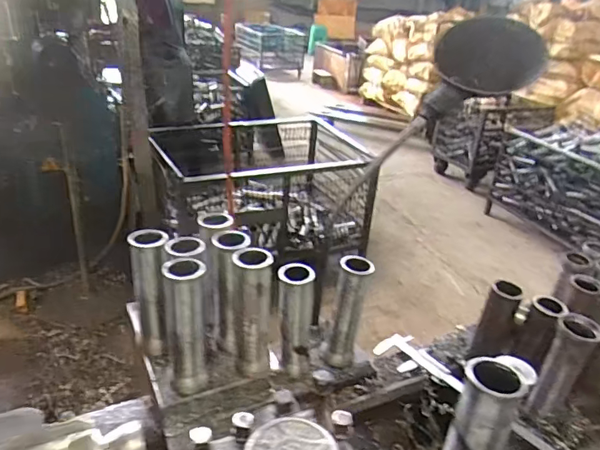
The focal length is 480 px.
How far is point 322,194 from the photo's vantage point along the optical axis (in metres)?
2.829

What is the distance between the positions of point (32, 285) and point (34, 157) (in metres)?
0.573

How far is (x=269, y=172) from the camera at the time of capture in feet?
8.671

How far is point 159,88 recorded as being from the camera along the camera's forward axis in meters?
2.295

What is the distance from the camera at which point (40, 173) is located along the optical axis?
212.2 centimetres

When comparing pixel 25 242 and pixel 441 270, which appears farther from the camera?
pixel 441 270

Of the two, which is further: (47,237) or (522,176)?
(522,176)

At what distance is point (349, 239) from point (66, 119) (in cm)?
144.3

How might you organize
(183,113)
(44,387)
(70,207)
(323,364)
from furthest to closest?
(183,113) → (70,207) → (44,387) → (323,364)

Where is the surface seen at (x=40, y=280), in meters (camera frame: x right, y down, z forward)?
(-1.175, 0.254, 2.196)

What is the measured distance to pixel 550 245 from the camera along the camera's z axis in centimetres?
259.1

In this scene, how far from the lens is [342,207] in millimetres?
2679

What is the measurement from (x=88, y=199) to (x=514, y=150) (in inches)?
86.84

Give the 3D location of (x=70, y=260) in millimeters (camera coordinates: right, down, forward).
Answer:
(-1023, 158, 2162)

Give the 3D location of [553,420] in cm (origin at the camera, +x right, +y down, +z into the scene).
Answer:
(38.4, 29.6, 73.3)

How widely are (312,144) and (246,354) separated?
227.3cm

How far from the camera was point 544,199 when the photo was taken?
2.588m

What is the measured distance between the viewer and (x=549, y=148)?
2510 mm

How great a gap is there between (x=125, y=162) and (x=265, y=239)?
2.366 feet

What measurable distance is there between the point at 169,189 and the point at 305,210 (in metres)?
0.800

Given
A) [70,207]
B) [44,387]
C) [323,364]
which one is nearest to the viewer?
[323,364]

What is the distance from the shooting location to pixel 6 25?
2302 mm

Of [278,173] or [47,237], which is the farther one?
[278,173]
